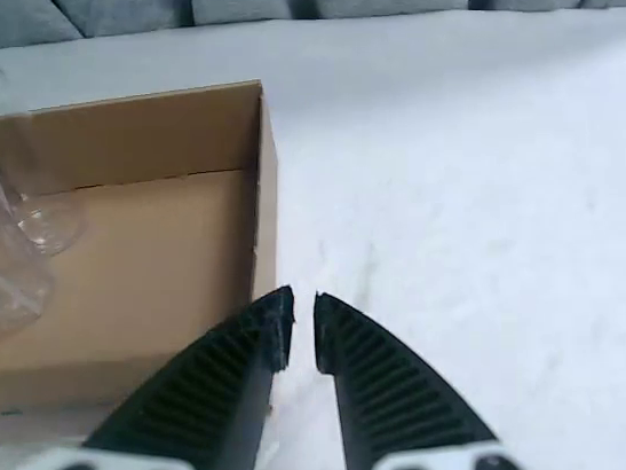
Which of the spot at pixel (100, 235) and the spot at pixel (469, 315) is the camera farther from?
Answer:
The spot at pixel (100, 235)
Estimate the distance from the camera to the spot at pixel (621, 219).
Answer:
24 centimetres
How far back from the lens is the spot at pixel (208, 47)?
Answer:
41 centimetres
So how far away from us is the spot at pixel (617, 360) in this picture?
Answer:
19 centimetres
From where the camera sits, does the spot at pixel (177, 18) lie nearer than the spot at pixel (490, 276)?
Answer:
Nope
